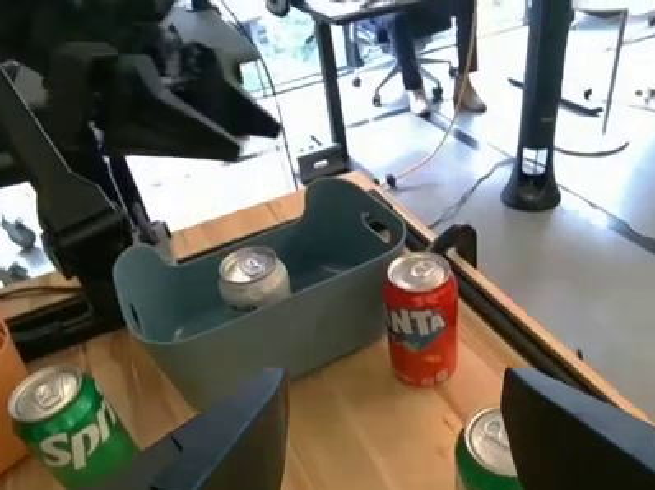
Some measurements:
Operator: What's the horizontal offset of the red can at pixel (420, 286) from the tool tip in this view? Measure in inches. A rough figure will do.
Robot: 2 right
Operator: Would you say the silver soda can at pixel (252, 272) is left or right of the gripper?
Robot: left
Operator: How far ahead of your fingertips is the silver soda can at pixel (252, 272), counting only the way the gripper faces? Measure in inches. A rough figure will do.
Robot: 15
